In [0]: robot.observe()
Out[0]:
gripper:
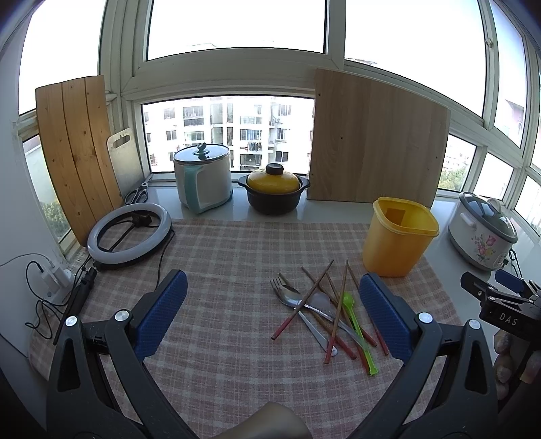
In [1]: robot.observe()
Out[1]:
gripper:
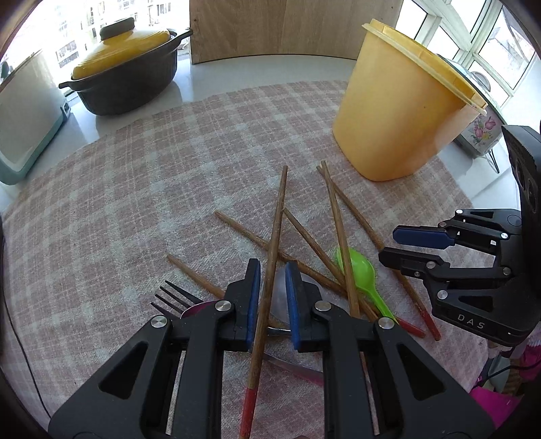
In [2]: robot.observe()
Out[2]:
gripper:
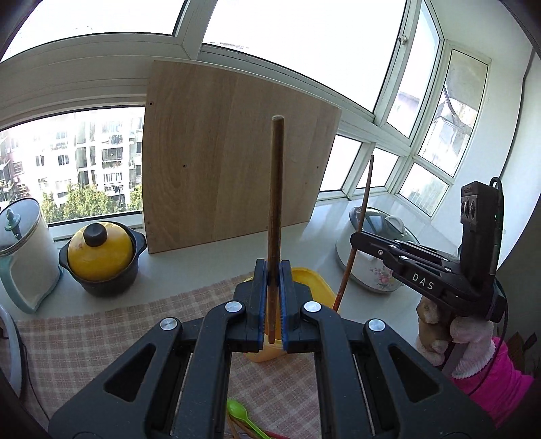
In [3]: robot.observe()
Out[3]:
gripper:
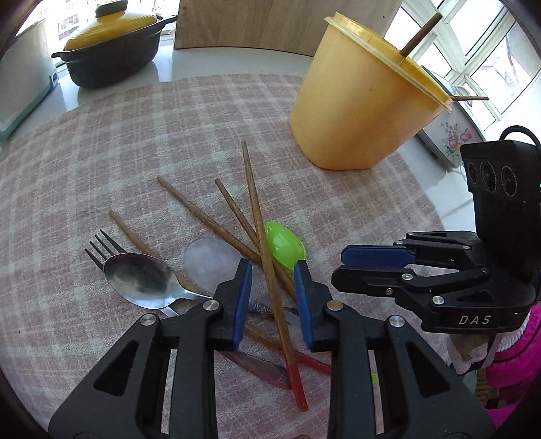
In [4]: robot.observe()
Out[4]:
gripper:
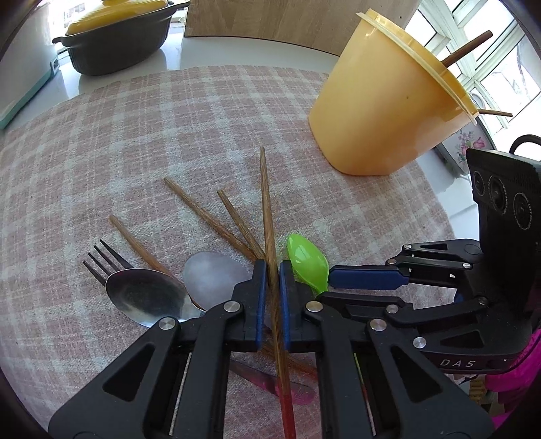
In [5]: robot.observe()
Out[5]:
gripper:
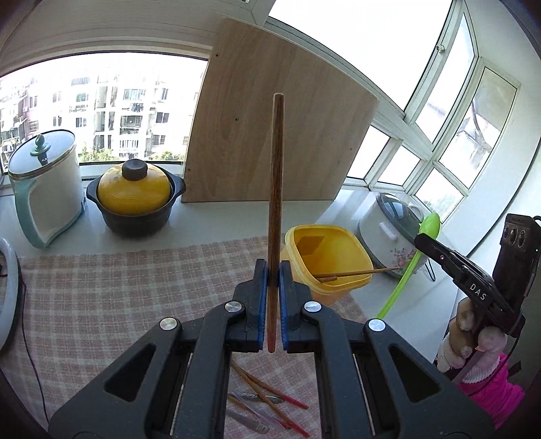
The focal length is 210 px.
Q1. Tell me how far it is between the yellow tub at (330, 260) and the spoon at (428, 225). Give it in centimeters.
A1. around 21.5 centimeters

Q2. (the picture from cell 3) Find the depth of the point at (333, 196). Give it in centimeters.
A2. around 20.4 centimeters

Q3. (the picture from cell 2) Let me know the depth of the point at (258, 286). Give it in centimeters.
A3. around 9.3 centimeters

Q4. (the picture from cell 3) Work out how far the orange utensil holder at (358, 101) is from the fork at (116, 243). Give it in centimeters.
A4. around 20.3 centimeters

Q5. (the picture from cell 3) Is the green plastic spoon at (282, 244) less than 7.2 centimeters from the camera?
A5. no

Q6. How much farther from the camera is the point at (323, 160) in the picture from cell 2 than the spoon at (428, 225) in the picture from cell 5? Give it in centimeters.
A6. 46.0 centimeters

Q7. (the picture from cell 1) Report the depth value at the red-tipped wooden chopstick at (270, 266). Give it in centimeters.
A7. around 14.4 centimeters

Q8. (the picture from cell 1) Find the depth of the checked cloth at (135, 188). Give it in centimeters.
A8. around 15.6 centimeters

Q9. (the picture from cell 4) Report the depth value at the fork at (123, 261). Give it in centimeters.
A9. around 10.1 centimeters

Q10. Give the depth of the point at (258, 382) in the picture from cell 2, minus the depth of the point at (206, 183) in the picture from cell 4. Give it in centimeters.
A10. 12.2 centimeters

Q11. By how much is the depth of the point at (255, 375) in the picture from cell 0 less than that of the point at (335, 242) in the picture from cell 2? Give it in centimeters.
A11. 45.6 centimeters

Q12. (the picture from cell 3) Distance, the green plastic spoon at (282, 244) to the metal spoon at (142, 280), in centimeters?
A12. around 9.9 centimeters

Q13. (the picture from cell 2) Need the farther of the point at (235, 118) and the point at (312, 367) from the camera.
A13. the point at (235, 118)

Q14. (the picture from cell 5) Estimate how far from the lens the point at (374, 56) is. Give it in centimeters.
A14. around 52.6 centimeters

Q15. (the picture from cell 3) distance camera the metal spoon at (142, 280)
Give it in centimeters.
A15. around 10.7 centimeters

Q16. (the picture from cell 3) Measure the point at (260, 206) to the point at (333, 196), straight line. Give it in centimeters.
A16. around 7.9 centimeters

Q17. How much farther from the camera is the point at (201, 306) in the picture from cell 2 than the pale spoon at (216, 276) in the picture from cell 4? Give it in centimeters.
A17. 24.1 centimeters

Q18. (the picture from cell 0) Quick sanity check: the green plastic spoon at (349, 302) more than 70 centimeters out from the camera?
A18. no

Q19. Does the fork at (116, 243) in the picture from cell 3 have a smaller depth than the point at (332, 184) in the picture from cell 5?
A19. yes

